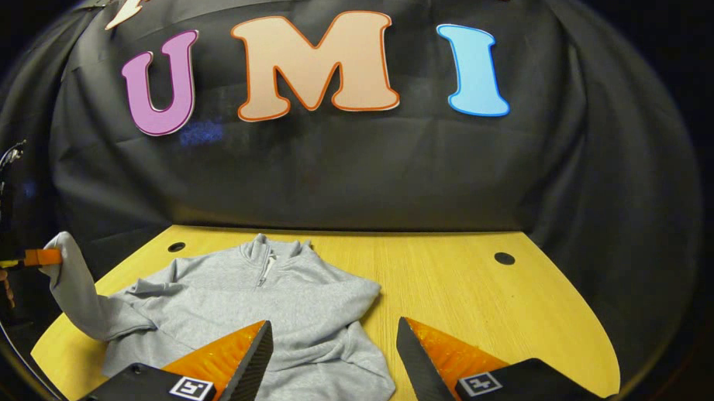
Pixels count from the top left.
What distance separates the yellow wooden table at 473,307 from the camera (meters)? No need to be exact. Maybe 0.36 m.
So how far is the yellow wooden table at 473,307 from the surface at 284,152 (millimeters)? Best guess: 550 mm.
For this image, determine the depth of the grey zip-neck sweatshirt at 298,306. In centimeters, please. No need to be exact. Somewhere near 34 cm.
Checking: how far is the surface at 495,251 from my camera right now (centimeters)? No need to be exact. Somewhere near 53 cm.
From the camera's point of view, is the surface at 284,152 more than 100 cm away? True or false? False.
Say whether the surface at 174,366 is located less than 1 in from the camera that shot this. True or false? False.
